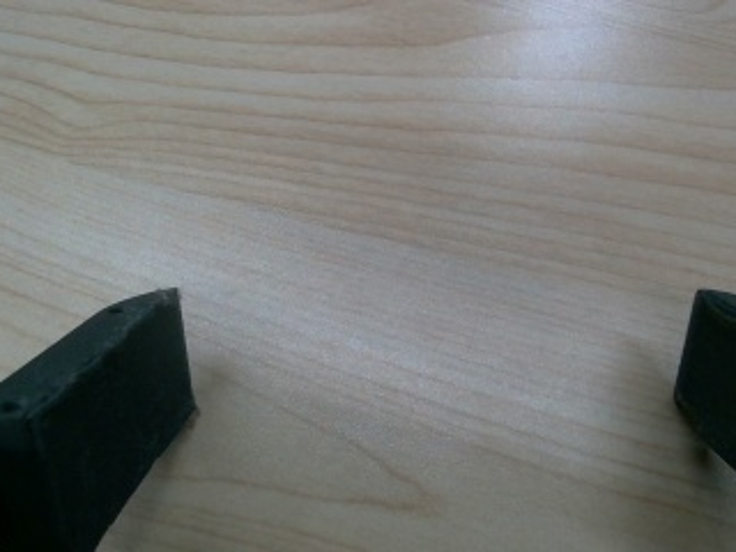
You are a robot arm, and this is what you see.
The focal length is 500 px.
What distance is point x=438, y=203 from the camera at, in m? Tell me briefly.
Relative to the camera, point x=438, y=203 sits at a depth of 0.120 meters.
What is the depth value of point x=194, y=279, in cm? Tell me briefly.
Point x=194, y=279 appears at a camera distance of 11.3 centimeters.
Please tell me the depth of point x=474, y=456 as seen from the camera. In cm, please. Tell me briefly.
The camera is separated from point x=474, y=456 by 9.5 centimeters.
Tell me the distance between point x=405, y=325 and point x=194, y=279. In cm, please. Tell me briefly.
The 3D distance between point x=405, y=325 and point x=194, y=279 comes to 4.8 centimeters.
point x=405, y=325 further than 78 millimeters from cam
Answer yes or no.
yes
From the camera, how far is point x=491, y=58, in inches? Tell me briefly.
Measured from the camera, point x=491, y=58 is 5.5 inches away.
